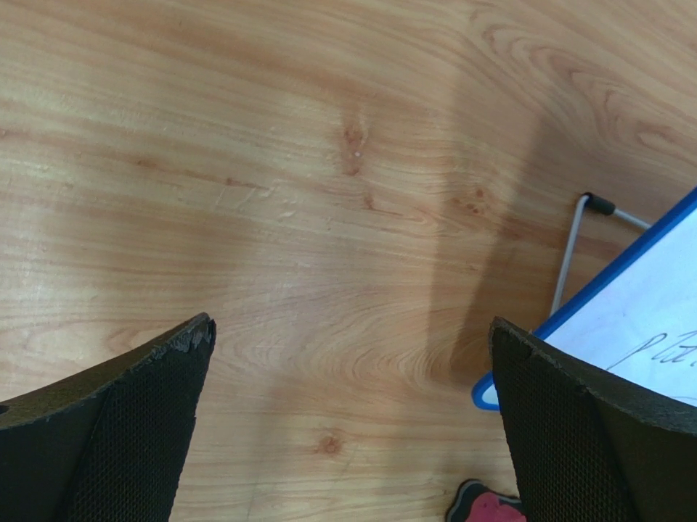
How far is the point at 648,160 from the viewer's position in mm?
364

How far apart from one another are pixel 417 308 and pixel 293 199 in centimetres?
10.2

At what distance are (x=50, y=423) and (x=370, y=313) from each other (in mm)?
211

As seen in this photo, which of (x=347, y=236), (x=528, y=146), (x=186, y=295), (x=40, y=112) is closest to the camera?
(x=40, y=112)

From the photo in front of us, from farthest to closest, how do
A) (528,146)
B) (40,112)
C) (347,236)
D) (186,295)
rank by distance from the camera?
(528,146) → (347,236) → (186,295) → (40,112)

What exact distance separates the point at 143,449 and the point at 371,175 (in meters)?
0.192

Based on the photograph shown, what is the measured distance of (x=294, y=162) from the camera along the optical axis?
0.241 m

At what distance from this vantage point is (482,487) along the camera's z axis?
0.319 meters

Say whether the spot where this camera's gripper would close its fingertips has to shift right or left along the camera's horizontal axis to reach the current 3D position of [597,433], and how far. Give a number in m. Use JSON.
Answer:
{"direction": "right", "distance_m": 0.044}

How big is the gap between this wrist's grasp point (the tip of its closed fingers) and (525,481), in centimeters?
6.5

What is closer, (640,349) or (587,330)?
(587,330)

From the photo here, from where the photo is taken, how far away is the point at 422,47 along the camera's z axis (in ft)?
0.866

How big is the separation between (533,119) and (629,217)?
12.1cm

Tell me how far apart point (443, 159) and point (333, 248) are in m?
0.087

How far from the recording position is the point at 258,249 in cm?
23.9

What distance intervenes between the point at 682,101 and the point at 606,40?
0.335 feet

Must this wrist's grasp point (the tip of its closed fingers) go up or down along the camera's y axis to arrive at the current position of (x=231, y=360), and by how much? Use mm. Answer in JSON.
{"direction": "down", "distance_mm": 30}

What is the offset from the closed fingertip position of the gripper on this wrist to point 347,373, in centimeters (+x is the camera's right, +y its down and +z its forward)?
(-0.1, 4.4, 12.2)

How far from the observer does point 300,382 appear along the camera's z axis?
0.847 feet

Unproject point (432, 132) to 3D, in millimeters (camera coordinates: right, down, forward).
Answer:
(49, -75, 274)

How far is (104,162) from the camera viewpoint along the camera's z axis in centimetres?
20.4

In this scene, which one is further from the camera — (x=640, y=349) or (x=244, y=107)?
(x=640, y=349)

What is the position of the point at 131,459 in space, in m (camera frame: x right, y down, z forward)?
(-0.044, 0.040, 0.095)

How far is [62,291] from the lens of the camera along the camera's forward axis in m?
0.204

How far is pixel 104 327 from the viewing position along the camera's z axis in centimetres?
21.3

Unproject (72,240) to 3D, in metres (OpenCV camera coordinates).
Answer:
(-0.119, -0.009, 0.203)

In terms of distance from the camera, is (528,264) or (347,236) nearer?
(347,236)
